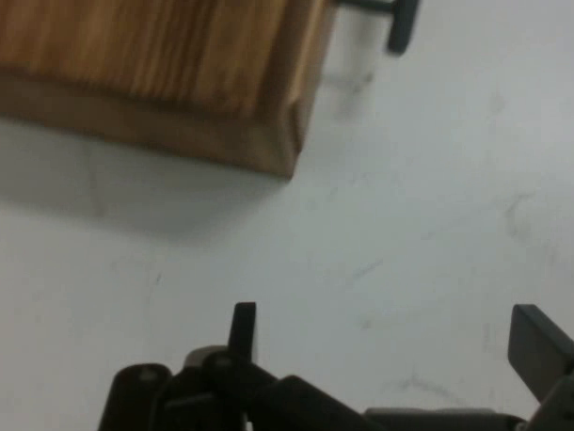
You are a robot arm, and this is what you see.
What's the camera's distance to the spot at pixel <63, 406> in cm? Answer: about 41.8 centimetres
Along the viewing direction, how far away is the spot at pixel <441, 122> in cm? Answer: about 43.8 centimetres
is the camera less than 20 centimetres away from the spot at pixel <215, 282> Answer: no
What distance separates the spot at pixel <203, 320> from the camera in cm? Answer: about 42.5 centimetres
